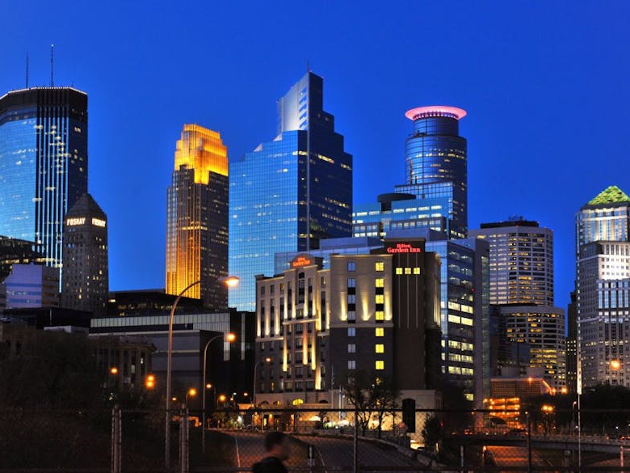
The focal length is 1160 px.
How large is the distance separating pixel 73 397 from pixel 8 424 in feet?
121

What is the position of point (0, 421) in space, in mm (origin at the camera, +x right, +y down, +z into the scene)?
(-11273, 6627, 41627)

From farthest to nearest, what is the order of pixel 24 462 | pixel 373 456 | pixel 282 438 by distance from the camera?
pixel 373 456 > pixel 24 462 > pixel 282 438

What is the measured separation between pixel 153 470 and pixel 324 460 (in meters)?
37.7

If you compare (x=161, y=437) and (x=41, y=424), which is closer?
(x=41, y=424)

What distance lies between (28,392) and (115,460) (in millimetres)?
50918

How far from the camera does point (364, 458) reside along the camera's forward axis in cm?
7429

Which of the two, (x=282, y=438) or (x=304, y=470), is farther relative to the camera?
(x=304, y=470)

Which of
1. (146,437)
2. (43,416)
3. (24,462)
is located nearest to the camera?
(24,462)

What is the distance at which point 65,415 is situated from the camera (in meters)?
65.2

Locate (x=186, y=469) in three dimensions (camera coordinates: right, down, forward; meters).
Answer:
(-3.22, 5.82, 29.03)

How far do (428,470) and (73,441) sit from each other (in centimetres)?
1670

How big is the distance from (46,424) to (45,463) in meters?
1.41

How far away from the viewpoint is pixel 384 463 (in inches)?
2784

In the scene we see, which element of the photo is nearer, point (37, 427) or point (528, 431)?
point (528, 431)

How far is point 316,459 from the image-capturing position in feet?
199

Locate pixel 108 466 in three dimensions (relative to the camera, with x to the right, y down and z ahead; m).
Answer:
(-7.86, 8.74, 44.22)

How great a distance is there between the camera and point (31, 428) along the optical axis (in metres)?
44.6

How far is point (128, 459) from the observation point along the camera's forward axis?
48692mm

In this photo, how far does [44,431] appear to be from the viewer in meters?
42.1

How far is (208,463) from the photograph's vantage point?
6308 centimetres

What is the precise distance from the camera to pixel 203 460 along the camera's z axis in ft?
212

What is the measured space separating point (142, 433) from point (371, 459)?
1940 centimetres
